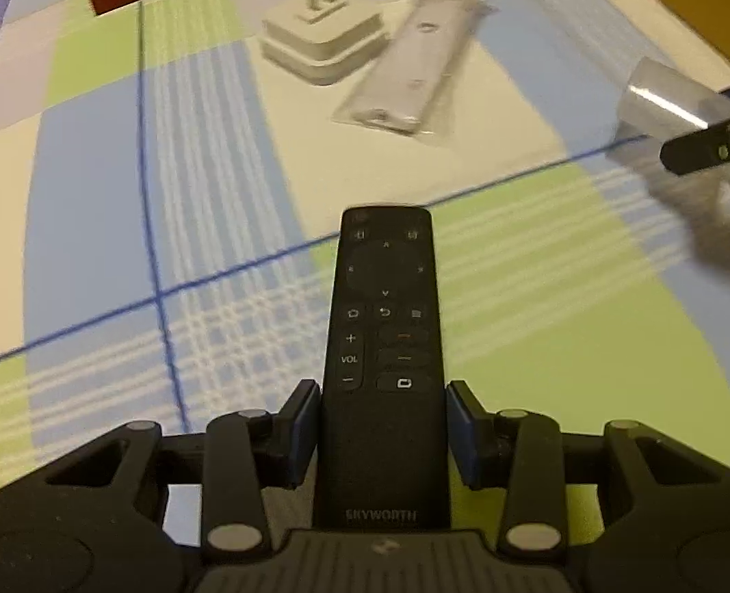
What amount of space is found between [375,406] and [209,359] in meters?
0.084

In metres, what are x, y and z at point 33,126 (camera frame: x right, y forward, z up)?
(-0.216, 0.266, 0.105)

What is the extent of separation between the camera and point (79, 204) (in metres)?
0.237

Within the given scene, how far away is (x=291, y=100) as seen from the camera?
0.266 meters

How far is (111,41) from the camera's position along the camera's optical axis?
30.3 centimetres

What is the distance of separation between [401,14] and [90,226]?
9.35 inches

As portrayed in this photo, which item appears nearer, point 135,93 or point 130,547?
point 130,547

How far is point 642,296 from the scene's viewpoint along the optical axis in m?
0.207

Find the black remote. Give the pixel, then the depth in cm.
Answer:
(385,338), 15.9 cm

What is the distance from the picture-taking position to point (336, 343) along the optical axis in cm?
15.9

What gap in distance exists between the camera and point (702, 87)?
20.0cm

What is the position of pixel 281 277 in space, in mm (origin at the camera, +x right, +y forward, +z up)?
(-36, 216, 8)

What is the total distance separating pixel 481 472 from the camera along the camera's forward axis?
0.100 meters

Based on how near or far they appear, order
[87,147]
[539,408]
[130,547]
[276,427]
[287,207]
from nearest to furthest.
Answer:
[130,547]
[276,427]
[539,408]
[287,207]
[87,147]

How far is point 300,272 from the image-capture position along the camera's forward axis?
217 mm

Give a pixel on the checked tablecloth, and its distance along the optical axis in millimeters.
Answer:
[96,187], 241 millimeters

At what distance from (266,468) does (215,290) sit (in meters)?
0.125

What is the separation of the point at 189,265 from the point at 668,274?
8.76 inches

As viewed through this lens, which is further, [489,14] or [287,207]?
[489,14]
